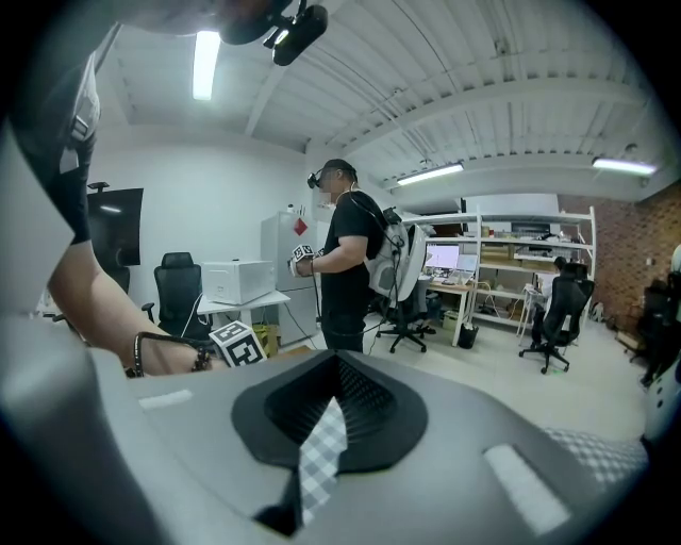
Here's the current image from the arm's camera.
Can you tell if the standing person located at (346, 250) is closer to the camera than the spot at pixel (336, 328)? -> Yep.
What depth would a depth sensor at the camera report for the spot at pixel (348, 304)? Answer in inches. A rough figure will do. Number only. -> 29
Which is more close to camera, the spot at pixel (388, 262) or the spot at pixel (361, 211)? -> spot at pixel (361, 211)
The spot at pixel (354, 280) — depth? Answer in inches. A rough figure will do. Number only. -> 29
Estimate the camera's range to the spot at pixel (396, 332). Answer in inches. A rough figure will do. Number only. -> 65
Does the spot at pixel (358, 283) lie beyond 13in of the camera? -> Yep.
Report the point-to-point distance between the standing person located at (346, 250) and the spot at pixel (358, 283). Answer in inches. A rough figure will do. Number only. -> 7
